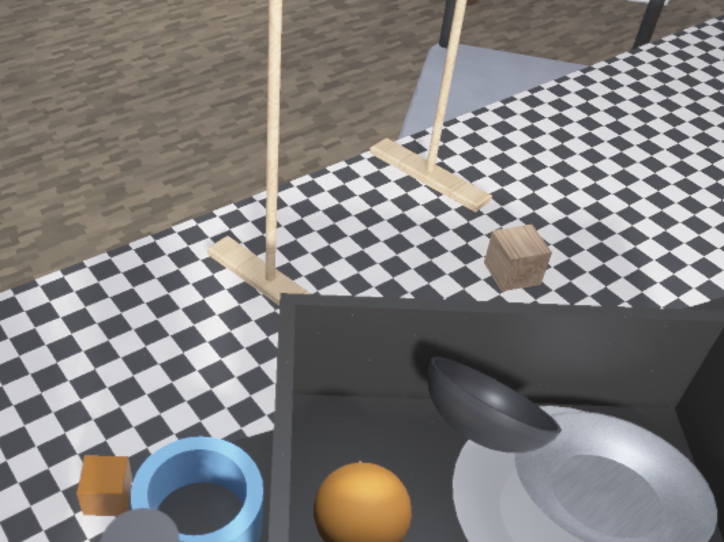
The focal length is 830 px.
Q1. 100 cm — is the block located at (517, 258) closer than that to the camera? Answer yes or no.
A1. yes

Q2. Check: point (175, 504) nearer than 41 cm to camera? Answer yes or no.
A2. no

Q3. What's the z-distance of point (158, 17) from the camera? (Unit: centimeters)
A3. 275.6 cm

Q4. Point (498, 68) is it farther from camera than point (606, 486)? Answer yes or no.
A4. yes

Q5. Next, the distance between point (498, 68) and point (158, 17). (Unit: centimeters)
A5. 145.2 cm

